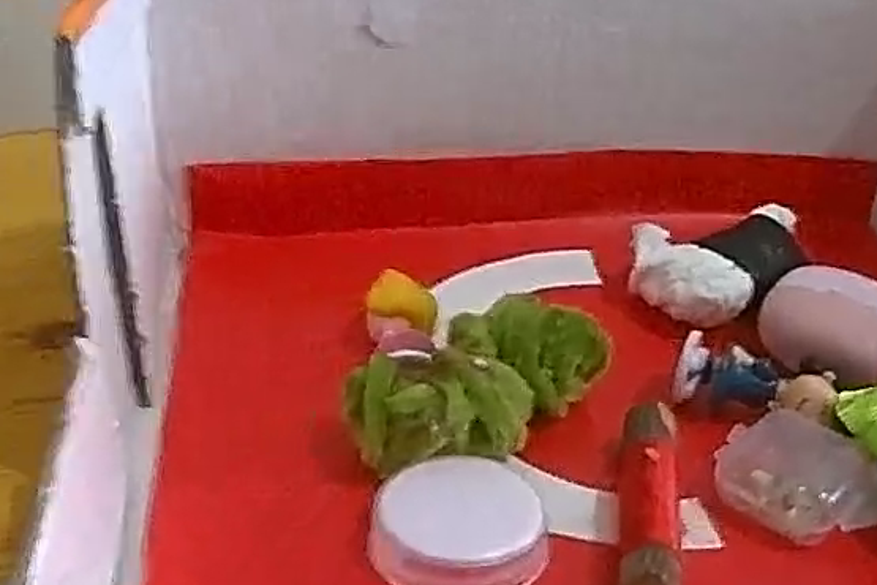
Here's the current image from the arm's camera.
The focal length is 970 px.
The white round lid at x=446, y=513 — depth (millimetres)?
Its depth is about 212 millimetres.
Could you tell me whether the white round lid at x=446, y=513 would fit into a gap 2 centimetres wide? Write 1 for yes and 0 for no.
0
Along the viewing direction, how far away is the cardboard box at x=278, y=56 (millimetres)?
It's roughly 286 millimetres from the lens.
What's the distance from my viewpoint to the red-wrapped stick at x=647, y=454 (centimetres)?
I'd say 22.8 centimetres.
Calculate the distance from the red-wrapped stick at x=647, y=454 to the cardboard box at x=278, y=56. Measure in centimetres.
About 16.9 centimetres.
